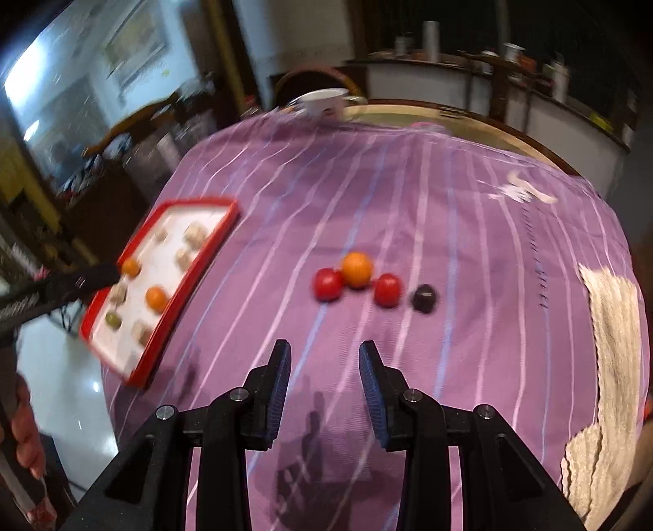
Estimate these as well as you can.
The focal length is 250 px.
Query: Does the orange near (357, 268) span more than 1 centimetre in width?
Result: yes
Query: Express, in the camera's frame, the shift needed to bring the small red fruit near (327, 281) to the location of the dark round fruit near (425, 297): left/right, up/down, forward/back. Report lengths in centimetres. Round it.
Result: right 9 centimetres, down 2 centimetres and back 2 centimetres
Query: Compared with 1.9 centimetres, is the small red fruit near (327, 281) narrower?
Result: no
